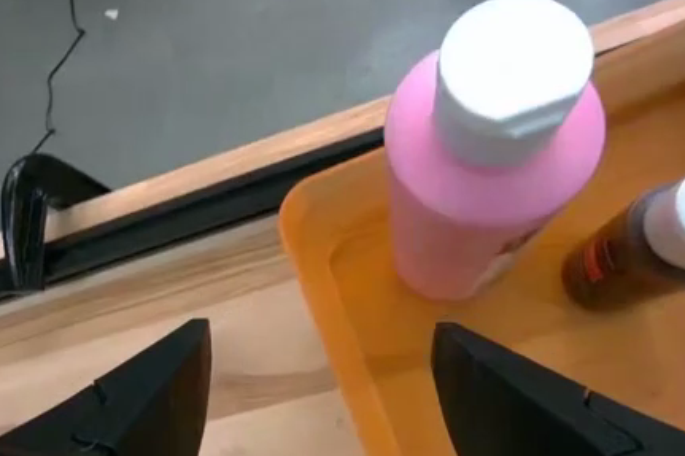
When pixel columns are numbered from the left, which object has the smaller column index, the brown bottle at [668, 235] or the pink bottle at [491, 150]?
The pink bottle

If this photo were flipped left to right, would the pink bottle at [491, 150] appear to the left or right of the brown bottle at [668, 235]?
Right

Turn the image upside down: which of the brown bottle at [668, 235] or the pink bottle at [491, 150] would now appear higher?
The brown bottle

